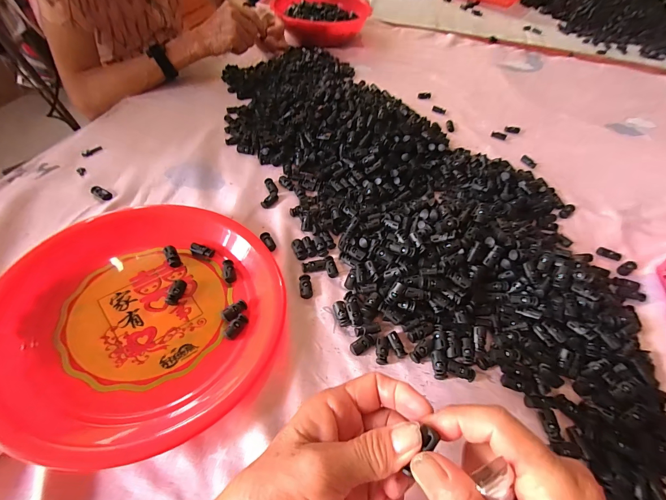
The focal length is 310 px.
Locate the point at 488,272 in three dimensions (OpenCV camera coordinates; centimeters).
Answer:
(18.5, 2.7, 37.5)

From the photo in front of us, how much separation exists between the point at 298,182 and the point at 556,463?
0.41m

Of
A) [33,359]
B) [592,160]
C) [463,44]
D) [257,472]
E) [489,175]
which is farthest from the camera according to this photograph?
[463,44]

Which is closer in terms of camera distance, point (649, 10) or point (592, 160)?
point (592, 160)

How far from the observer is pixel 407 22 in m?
0.89

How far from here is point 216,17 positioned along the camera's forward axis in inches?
22.44

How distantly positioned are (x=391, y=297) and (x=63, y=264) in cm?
34.2

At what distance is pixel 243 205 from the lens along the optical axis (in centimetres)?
43.0

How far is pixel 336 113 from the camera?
0.50m

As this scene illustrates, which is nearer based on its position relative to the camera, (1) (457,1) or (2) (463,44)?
(2) (463,44)

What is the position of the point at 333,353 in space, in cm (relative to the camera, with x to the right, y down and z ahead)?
(0.0, 10.7, 32.5)

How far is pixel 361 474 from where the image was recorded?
169 mm

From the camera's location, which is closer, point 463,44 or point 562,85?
point 562,85

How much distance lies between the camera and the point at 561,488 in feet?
0.48

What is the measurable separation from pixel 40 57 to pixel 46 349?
790 mm

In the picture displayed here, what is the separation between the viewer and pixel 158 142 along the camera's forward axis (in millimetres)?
499

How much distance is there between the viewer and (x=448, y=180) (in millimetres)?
488

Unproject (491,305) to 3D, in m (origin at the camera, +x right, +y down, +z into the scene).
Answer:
(0.184, 0.065, 0.366)

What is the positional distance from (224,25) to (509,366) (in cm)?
68.9

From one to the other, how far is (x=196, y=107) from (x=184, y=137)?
3.55 inches

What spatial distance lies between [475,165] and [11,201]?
25.14 inches

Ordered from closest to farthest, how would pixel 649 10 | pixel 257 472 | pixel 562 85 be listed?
pixel 257 472
pixel 562 85
pixel 649 10

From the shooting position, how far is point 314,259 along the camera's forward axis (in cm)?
39.0
